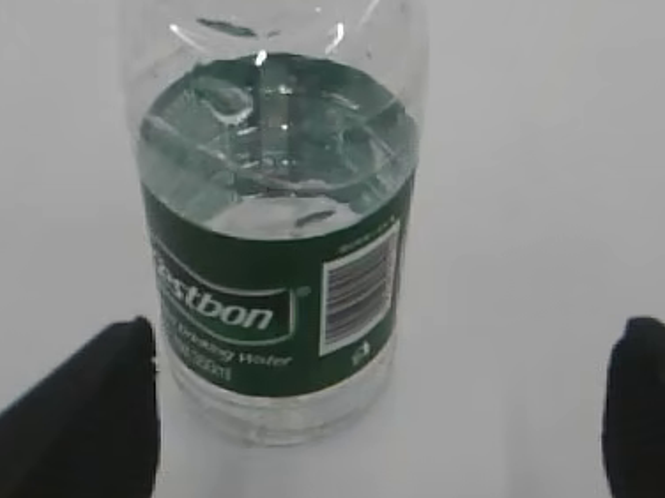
Operator: Where along the depth axis is the point at (170, 57), counting from the camera (cm)?
Robot: Around 34.3 cm.
Operator: depth check: the point at (628, 145) beyond the point at (519, 456)? (Y/N)
Robot: Y
Operator: How far does the point at (278, 154) lie from the point of view of this shot (cm)?
Robot: 15.8 cm or so.
